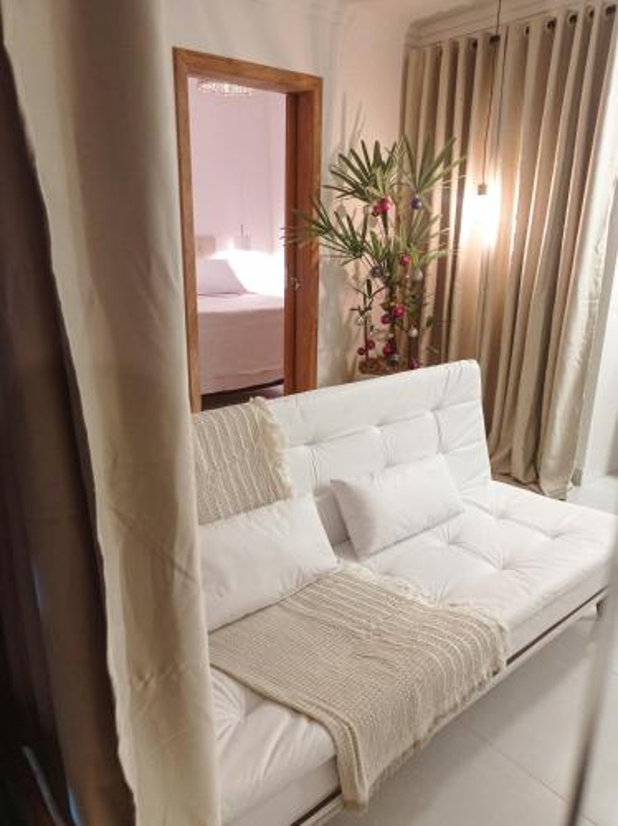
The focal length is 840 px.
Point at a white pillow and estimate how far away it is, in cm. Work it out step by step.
Location: (261, 557)
Edge pixels: (205, 592), (321, 522)
Apparent span = sqrt((321 - 205)**2 + (592 - 522)**2) = 135 px
Physical span ~ 40.8 cm
Depth = focal length * physical span / apparent span = 840 * 40.8 / 135 = 253.9 cm
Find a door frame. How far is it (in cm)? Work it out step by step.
Location: (296, 204)
Edge pixels: (247, 61), (286, 392)
Apparent span = sqrt((286 - 247)**2 + (392 - 61)**2) = 333 px
Physical span ~ 172.7 cm
Depth = focal length * physical span / apparent span = 840 * 172.7 / 333 = 435.6 cm
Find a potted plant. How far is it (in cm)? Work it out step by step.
Location: (384, 242)
Edge pixels: (377, 141), (387, 372)
Apparent span = sqrt((387 - 377)**2 + (372 - 141)**2) = 231 px
Physical span ~ 120.7 cm
Depth = focal length * physical span / apparent span = 840 * 120.7 / 231 = 438.9 cm
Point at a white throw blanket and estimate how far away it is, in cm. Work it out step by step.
Location: (366, 668)
Edge pixels: (210, 648), (488, 681)
Apparent span = sqrt((488 - 210)**2 + (681 - 648)**2) = 280 px
Physical span ~ 78.3 cm
Depth = focal length * physical span / apparent span = 840 * 78.3 / 280 = 234.9 cm
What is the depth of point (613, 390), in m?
4.152
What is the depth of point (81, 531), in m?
1.632
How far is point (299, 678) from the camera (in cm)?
228.6
